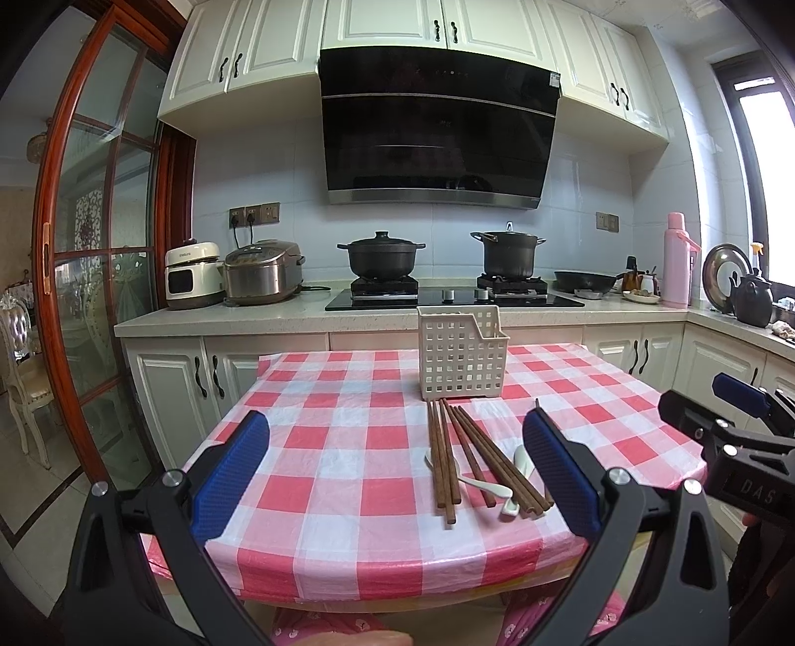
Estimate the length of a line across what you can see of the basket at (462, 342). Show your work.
Physical span ≈ 14.4 cm
Edge pixels: (419, 353), (506, 350)
Span in the image = √((506 − 419)² + (353 − 350)²) = 87 px
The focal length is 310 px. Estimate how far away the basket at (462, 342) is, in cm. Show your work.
Depth = focal length × physical span / span in the image = 310 × 14.4 / 87 = 51.3 cm
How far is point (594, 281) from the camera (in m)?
1.102
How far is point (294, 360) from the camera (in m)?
0.711
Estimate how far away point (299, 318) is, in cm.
74.2
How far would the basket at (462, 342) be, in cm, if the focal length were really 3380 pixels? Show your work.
Depth = focal length × physical span / span in the image = 3380 × 14.4 / 87 = 559.4 cm
